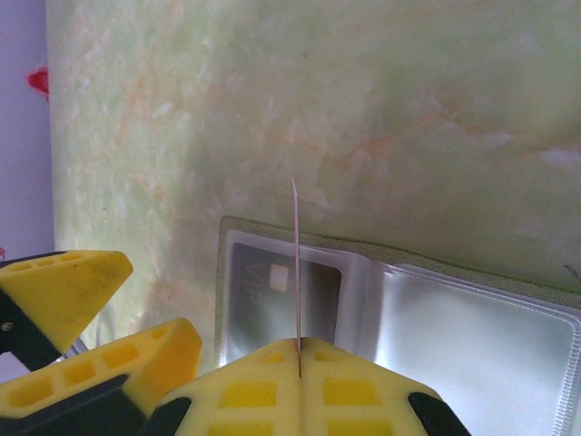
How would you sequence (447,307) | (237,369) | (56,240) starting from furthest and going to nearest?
(56,240), (447,307), (237,369)

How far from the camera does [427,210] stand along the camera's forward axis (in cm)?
12.5

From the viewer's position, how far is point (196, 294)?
0.236 metres

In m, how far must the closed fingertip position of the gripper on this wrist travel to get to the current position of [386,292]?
0.058

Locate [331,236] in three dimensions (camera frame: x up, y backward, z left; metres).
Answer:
(-0.008, -0.155, -0.017)

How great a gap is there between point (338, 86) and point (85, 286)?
0.567ft

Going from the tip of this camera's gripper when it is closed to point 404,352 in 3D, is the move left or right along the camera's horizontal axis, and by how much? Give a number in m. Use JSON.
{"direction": "right", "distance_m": 0.041}

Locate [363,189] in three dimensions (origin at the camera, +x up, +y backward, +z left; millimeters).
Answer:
(12, -143, -28)

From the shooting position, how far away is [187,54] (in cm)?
22.2

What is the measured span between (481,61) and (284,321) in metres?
0.130

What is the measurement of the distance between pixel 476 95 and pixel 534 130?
20 mm

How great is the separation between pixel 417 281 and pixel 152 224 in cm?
21.1

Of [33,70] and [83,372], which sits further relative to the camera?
[33,70]

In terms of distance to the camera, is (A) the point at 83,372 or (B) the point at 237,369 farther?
(A) the point at 83,372

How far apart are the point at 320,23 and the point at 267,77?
0.037 meters

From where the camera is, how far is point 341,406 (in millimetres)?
62

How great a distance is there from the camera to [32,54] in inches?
19.36

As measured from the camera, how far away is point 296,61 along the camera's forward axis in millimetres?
161

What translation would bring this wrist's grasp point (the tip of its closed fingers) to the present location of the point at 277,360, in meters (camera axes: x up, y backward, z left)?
(0.005, 0.014, 0.005)

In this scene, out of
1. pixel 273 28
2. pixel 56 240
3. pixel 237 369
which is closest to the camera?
pixel 237 369

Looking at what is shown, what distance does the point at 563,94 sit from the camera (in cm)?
9.7

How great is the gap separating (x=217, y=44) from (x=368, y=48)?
0.102 meters

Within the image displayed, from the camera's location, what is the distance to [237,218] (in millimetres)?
199

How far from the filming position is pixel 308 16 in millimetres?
155

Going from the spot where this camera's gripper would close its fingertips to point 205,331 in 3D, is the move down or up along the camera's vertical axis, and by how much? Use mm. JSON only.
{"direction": "down", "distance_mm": 37}

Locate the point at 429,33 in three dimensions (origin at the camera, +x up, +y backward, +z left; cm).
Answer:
(6.4, -12.0, -4.7)

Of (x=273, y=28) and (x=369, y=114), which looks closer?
(x=369, y=114)
